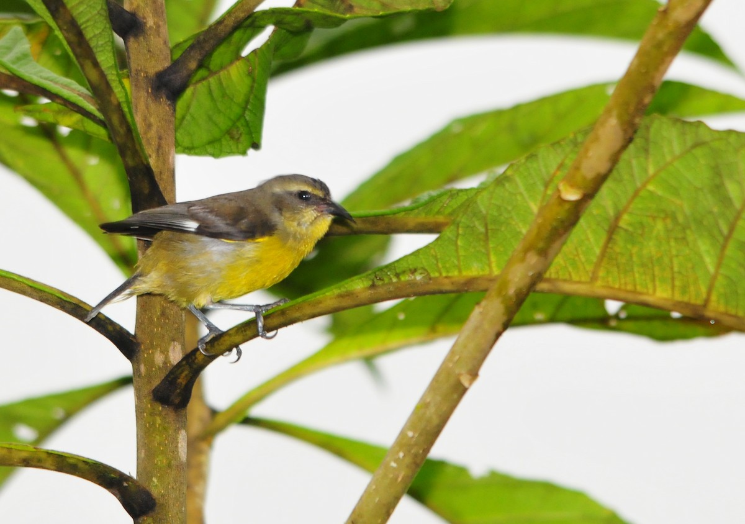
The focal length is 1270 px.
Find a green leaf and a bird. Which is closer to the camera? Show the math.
Green leaf: at (225, 101), depth ≈ 41.9 cm
Bird: at (227, 246), depth ≈ 52.2 cm
Comparison: 41.9 < 52.2
Closer: green leaf
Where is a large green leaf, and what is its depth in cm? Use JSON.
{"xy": [450, 323], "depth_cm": 46.6}
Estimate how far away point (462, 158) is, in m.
0.533
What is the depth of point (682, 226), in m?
0.389
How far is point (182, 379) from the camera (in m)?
0.370
